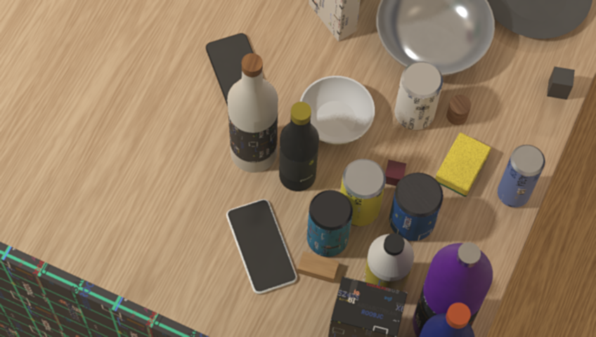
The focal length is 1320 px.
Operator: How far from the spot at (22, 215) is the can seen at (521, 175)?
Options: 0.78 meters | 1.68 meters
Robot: 0.78 meters
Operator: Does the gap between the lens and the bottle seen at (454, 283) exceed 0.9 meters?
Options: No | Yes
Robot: Yes
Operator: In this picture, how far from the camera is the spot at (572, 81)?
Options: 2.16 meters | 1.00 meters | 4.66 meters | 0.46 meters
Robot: 2.16 meters
